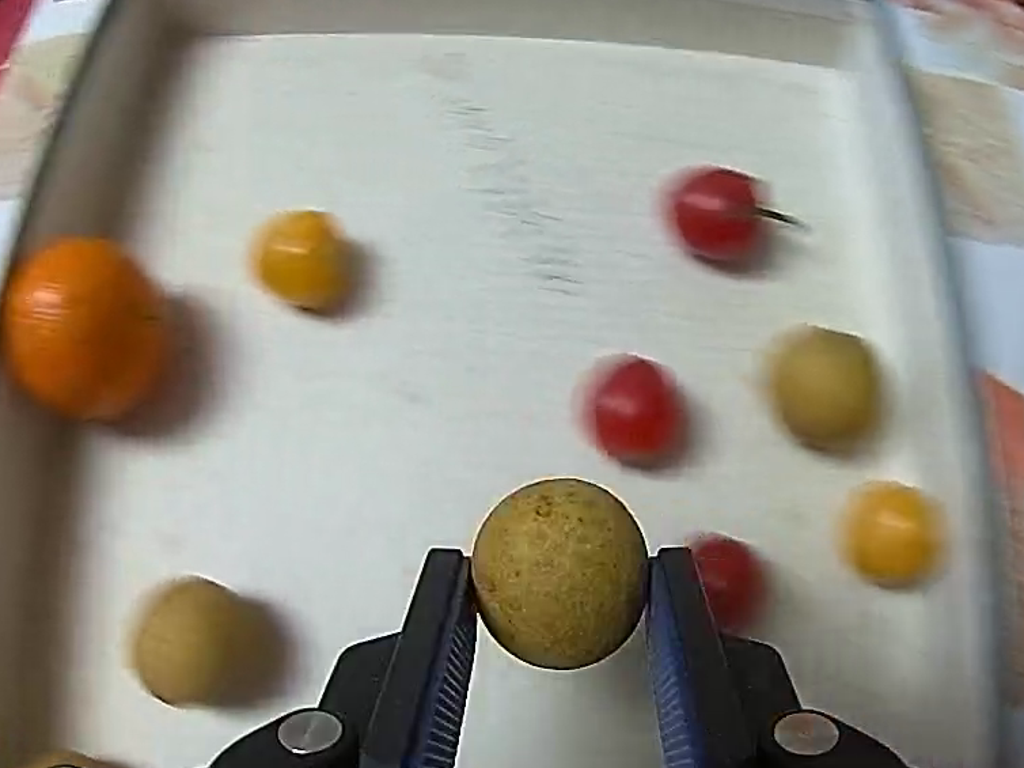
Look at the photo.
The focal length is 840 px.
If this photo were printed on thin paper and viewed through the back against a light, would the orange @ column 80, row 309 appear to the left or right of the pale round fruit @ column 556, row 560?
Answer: right
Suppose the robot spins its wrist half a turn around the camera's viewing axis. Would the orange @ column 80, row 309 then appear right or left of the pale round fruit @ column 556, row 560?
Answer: right
